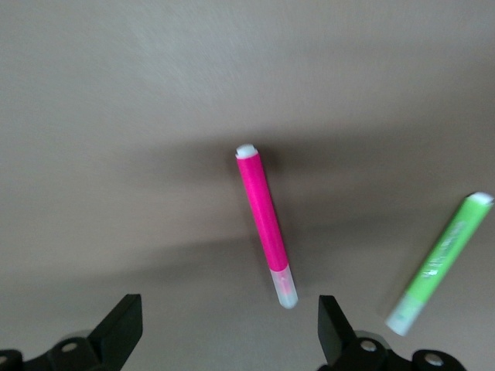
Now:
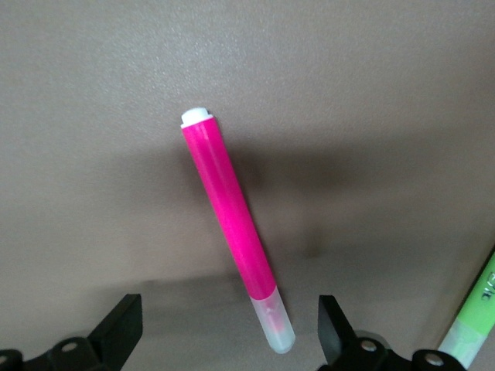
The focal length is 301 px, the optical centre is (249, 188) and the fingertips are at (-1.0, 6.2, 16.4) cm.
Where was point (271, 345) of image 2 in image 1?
[281, 303]
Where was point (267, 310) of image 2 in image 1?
[281, 279]
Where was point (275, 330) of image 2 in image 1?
[285, 293]
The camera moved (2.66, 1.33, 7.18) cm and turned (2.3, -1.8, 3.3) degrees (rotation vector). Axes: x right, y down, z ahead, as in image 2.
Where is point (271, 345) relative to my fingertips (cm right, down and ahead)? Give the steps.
Same point in image 1: (281, 303)
Lens distortion: small
Corrected for the turn = (281, 303) rotated by (-2.3, 1.8, -3.3) degrees = (298, 315)
Parallax in y = 315 − 345 = -30 px
Pixels from centre = 315 − 188 = 127 px
Depth = (focal length × move down − pixels from centre × move ahead) ÷ parallax = (301 × 1.33 − 127 × 7.18) ÷ (-30) = (400.33 − 911.86) ÷ (-30) = -511.53 ÷ (-30) = 17.1 cm
Right of the camera = (x − centre x) × depth ÷ focal length = (271 − 249) × 17.1 ÷ 301 = 1.2 cm
Down from the camera = (y − centre y) × depth ÷ focal length = (345 − 188) × 17.1 ÷ 301 = 8.9 cm
From the fingertips = (right, down, depth) − fingertips = (1.2, 8.9, 17.1) − (-1.0, 6.2, 16.4) = (2.2, 2.7, 0.7) cm
Between the fingers? no
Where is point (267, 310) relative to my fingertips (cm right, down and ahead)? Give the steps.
Same point in image 1: (281, 279)
Lens distortion: small
Corrected for the turn = (281, 279) rotated by (-2.3, 1.8, -3.3) degrees = (297, 290)
Parallax in x = 297 − 267 = 30 px
Pixels from centre = 297 − 249 = 48 px
Depth = (focal length × move right − pixels from centre × move ahead) ÷ parallax = (301 × 2.66 − 48 × 7.18) ÷ 30 = (800.66 − 344.64) ÷ 30 = 456.02 ÷ 30 = 15.2 cm
Right of the camera = (x − centre x) × depth ÷ focal length = (267 − 249) × 15.2 ÷ 301 = 0.9 cm
Down from the camera = (y − centre y) × depth ÷ focal length = (310 − 188) × 15.2 ÷ 301 = 6.2 cm
From the fingertips = (right, down, depth) − fingertips = (0.9, 6.2, 15.2) − (-1.0, 6.2, 16.4) = (1.9, 0.0, -1.2) cm
Between the fingers? yes
